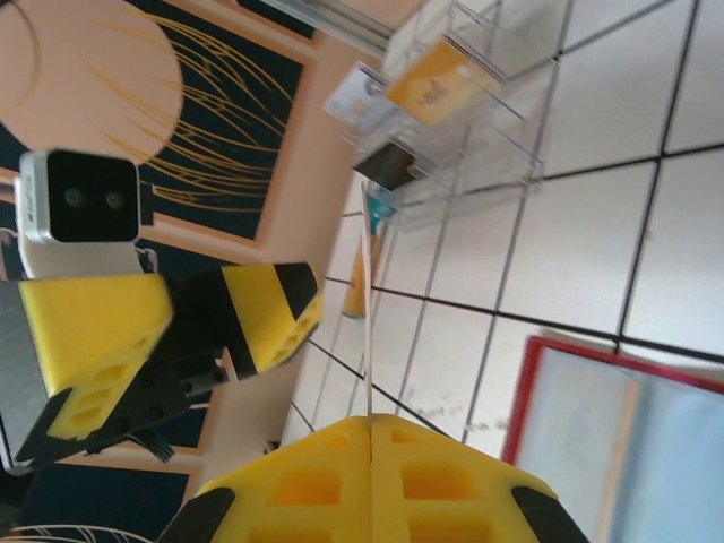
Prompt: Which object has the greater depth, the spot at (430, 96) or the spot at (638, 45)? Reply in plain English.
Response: The spot at (430, 96) is farther.

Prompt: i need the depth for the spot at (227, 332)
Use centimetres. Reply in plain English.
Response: The camera is 22.9 cm from the spot at (227, 332).

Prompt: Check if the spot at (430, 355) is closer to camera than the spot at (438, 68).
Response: no

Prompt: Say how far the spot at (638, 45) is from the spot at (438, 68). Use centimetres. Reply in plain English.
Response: That's roughly 12.3 cm.

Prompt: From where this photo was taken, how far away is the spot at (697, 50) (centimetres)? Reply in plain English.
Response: 23.4 cm, roughly.

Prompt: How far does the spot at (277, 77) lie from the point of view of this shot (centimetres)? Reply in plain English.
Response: The camera is 72.9 cm from the spot at (277, 77).

